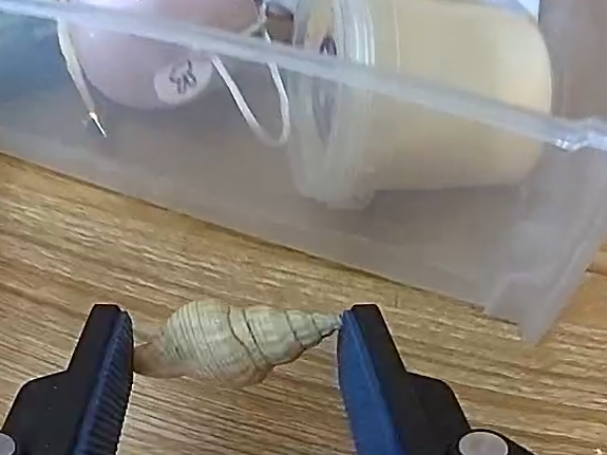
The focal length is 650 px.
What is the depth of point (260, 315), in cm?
12.3
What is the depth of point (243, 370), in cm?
12.0
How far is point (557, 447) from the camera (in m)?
0.143
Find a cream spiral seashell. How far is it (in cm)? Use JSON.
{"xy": [213, 342], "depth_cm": 12.1}
